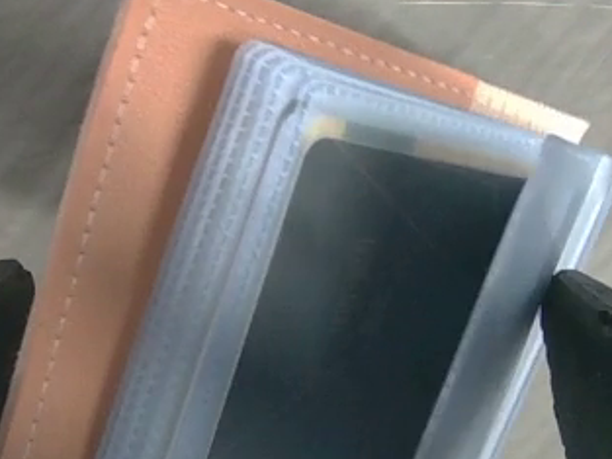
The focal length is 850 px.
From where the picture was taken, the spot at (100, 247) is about 11.1 centimetres away.
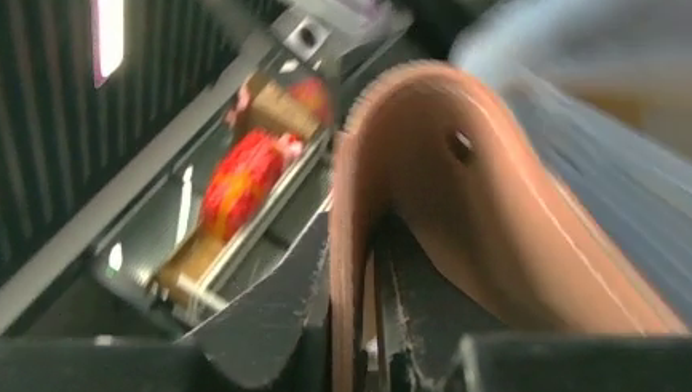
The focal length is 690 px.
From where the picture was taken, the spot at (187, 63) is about 431.2 centimetres away.
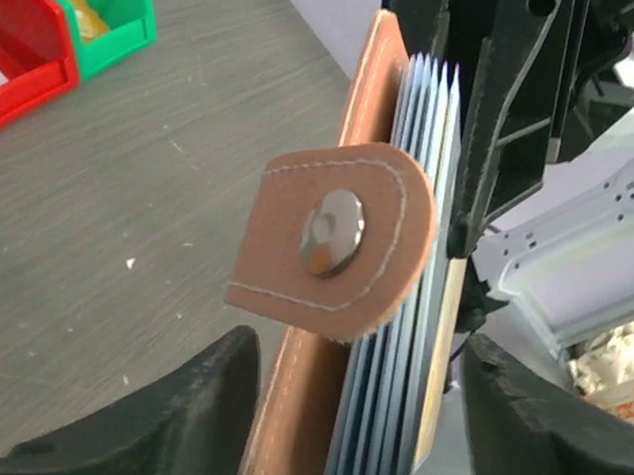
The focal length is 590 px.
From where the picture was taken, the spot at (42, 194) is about 50.7 centimetres away.
